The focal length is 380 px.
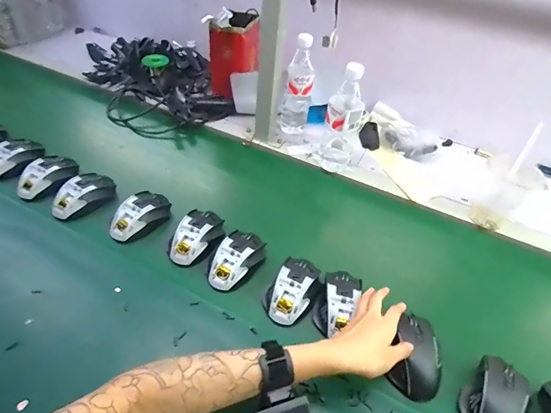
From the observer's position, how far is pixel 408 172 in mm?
847

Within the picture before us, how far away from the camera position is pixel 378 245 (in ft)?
2.803

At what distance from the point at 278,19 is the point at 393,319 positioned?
541mm

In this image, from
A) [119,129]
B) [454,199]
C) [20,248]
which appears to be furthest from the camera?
[119,129]

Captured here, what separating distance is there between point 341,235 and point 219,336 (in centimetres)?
40.0

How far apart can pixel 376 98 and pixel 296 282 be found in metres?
0.593

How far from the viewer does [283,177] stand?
2.690ft

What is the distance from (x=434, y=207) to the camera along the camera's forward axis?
2.514 feet

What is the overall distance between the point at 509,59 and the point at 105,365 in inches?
37.36

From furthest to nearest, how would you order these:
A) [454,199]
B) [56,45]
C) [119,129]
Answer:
[56,45] > [119,129] > [454,199]

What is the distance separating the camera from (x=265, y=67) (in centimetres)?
76.4

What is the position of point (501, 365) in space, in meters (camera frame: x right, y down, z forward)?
(0.308, 0.216, 0.524)

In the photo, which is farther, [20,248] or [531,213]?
[531,213]

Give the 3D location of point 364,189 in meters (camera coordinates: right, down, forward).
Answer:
(0.189, -0.036, 0.809)

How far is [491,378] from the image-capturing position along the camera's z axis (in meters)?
0.493

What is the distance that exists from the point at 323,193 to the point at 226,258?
309mm

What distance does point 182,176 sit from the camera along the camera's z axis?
0.797m

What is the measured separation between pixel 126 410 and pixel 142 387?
28mm

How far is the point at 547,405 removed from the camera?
0.511 meters

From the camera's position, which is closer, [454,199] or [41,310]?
[41,310]

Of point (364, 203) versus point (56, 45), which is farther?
point (56, 45)

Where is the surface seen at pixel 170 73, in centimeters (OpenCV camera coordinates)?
(-27.8, -35.4, 99.6)

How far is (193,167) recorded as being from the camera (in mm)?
822
